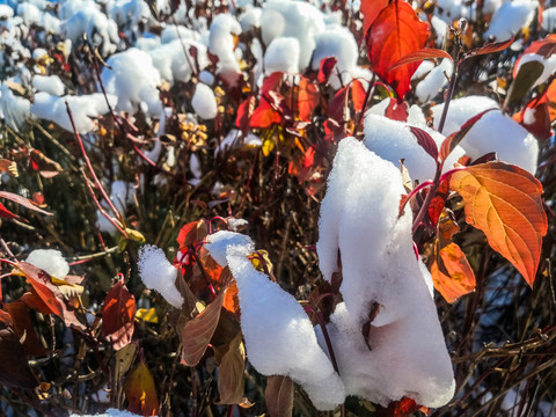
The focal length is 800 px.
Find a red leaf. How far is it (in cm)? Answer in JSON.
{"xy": [200, 331], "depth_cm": 55.1}
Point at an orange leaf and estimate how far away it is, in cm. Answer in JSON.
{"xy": [505, 211], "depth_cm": 50.3}
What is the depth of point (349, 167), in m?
0.513
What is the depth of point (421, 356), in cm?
50.2
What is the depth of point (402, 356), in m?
0.509
